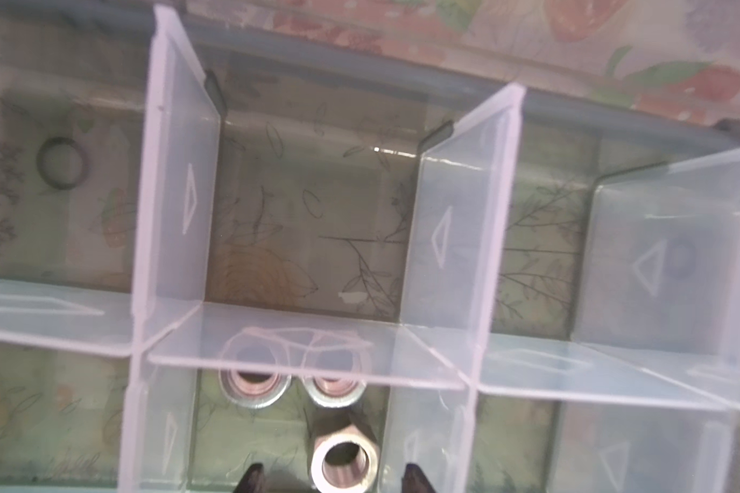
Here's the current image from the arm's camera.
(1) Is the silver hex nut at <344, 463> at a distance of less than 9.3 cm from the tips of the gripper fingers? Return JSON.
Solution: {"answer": true}
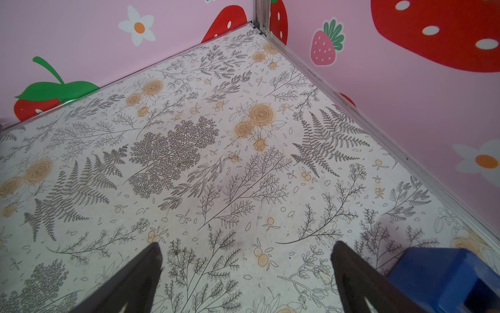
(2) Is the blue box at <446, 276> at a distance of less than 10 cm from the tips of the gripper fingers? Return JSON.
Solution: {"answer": false}
